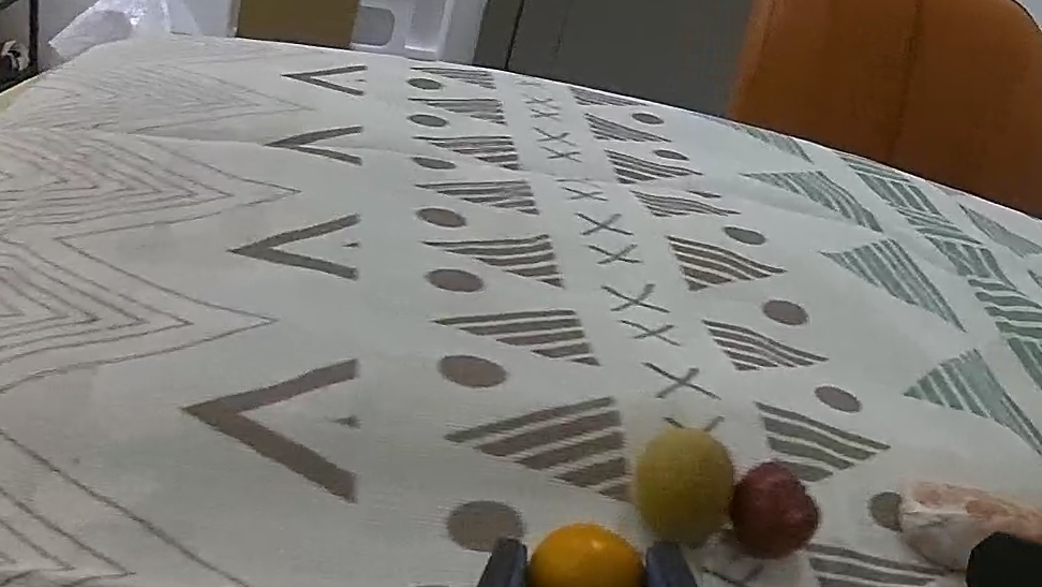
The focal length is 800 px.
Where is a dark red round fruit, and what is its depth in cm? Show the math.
Pixel: (772, 509)
Edges: (747, 470), (792, 553)
Size in the image = √((792 - 747)² + (553 - 470)²) = 94 px
Real size ≈ 2.4 cm
Depth = focal length · real size / size in the image = 800 · 2.4 / 94 = 20.4 cm
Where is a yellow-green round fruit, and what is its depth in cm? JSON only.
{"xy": [683, 484], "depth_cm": 19.1}
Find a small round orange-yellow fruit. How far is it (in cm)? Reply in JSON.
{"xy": [586, 581], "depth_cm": 13.5}
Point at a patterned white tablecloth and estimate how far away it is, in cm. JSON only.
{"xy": [172, 321], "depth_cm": 20.2}
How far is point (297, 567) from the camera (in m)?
0.158
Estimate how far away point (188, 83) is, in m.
0.331
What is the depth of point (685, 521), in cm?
19.1
